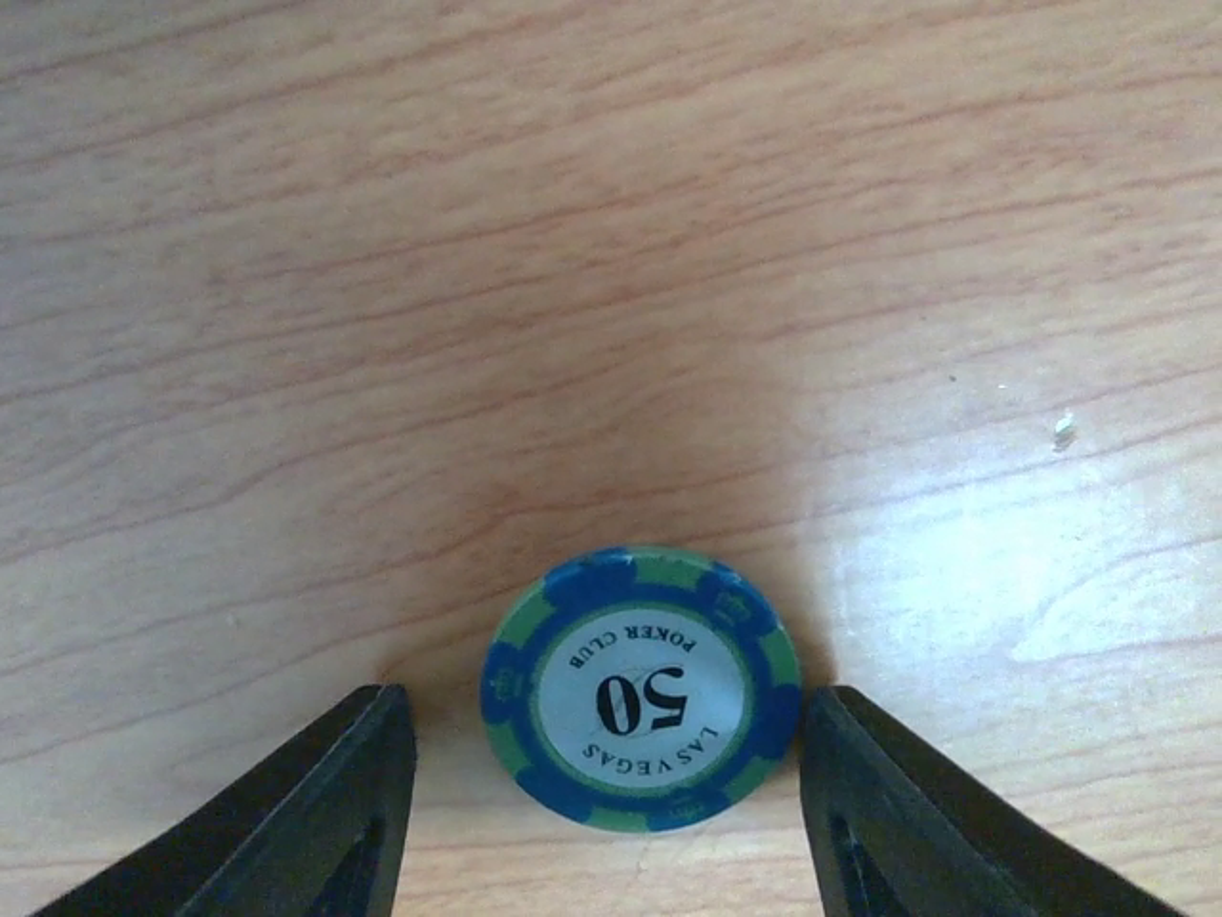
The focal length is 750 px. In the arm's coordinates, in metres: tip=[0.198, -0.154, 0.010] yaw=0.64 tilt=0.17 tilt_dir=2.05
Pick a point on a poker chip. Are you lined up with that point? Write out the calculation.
Poker chip: pixel (642, 682)
Spot straight below the gripper: (609, 731)
Gap right in the image ≈ 0.004 m
Gap up in the image ≈ 0.007 m
Image right, in the arm's axes = (cos(yaw), sin(yaw)) = (cos(0.64), sin(0.64)) = (0.802, 0.597)
Image up, in the arm's axes = (-sin(yaw), cos(yaw)) = (-0.597, 0.802)
Move = gap right × image right + gap up × image up = 0.004 × (0.802, 0.597) + 0.007 × (-0.597, 0.802) = (-0.001, 0.008) m
Target = tip + move = (0.198, -0.154) + (-0.001, 0.008) = (0.197, -0.146) m
Length of the move = √((-0.001)² + 0.008²) = 0.008 m
Lined up (within 0.02 m)? 0.008 < 0.02, so yes
